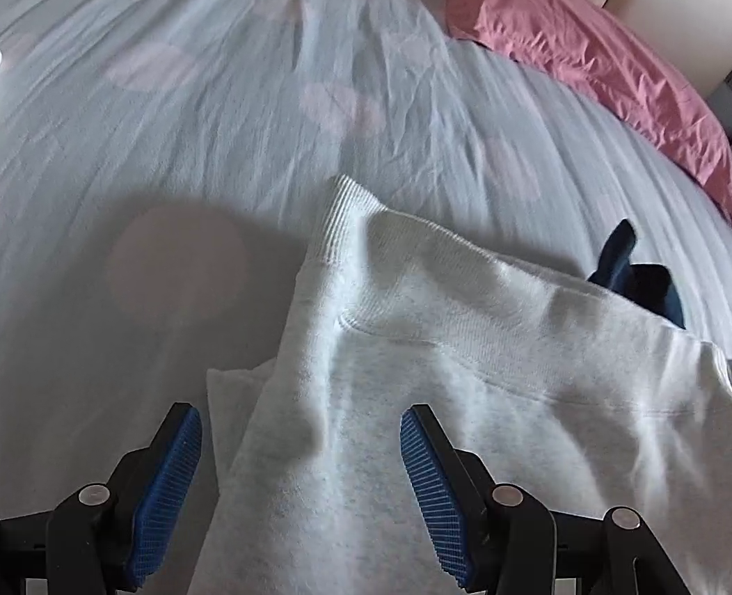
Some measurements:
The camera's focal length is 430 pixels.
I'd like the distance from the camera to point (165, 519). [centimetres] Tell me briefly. Depth: 7.4 cm.
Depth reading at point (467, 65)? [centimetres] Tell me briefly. Estimated at 42.4 cm.
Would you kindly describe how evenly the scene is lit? The lighting is uneven, with a dark shadow over the left side of the sheet.
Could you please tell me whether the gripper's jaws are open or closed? The gripper's jaws are open.
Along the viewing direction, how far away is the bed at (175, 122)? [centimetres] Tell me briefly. The bed at (175, 122) sits about 22.9 cm away.
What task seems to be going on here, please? Handling or folding clothing
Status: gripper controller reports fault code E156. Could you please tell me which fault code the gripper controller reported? The gripper controller reported fault code E156.
